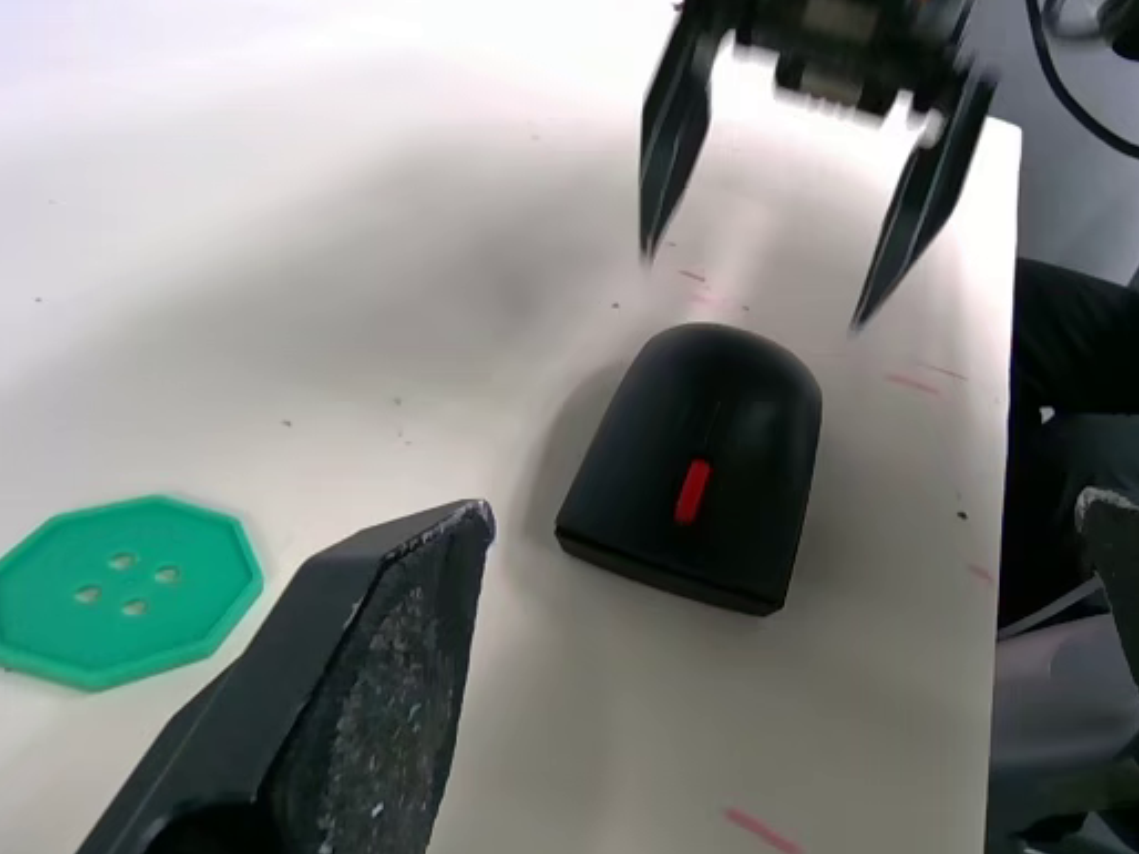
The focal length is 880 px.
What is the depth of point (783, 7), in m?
0.232
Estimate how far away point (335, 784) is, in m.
0.062
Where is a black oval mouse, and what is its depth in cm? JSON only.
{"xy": [688, 502], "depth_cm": 21.4}
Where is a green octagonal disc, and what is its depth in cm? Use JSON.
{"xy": [120, 593], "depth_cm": 17.2}
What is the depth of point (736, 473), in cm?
22.8
